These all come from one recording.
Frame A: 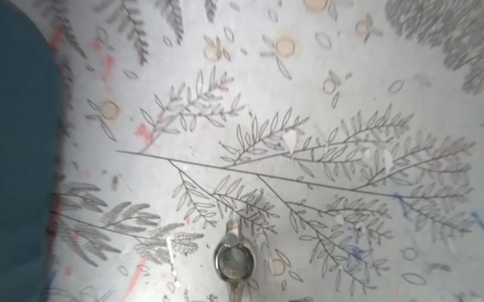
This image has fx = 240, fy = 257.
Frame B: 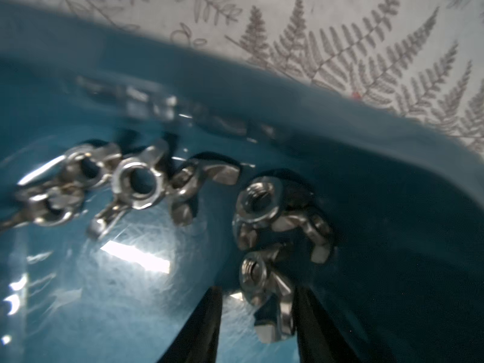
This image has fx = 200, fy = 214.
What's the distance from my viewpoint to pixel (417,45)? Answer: 8.9 cm
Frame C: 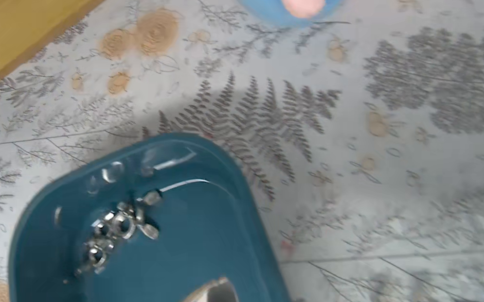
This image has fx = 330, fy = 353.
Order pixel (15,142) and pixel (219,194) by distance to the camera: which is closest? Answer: Pixel (219,194)
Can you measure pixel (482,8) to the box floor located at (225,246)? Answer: 23.5 cm
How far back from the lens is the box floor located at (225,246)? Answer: 23.8 cm
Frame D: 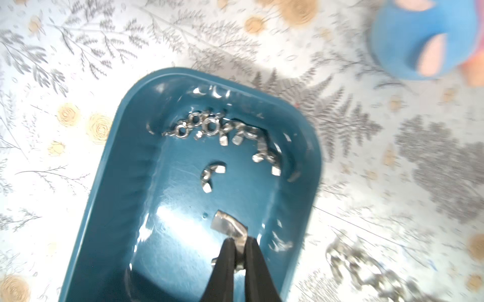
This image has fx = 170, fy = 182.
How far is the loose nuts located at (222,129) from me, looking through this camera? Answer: 18.4 cm
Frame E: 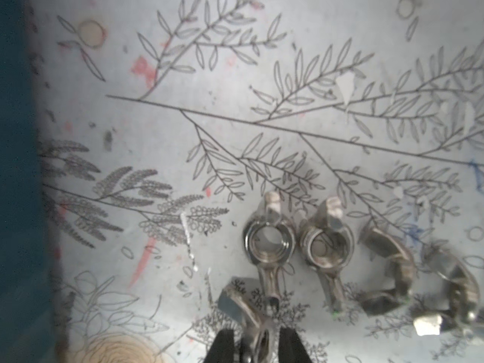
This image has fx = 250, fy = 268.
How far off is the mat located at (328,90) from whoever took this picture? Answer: 8.9 cm
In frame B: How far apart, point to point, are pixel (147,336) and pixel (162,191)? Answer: 6.7 cm
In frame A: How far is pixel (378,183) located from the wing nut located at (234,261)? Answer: 7.5 cm
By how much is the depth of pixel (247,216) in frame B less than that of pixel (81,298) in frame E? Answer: 2.2 cm
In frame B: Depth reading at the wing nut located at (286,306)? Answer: 8.7 cm
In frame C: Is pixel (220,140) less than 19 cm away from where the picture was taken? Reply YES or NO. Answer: NO
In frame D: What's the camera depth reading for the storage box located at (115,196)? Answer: 15.2 cm
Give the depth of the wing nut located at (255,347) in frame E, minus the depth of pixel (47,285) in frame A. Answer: -2.7 cm
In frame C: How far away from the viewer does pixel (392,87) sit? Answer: 25.4 cm
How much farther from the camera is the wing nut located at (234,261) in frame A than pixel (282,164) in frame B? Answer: 2.1 cm
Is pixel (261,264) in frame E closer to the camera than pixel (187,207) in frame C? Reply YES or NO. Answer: YES
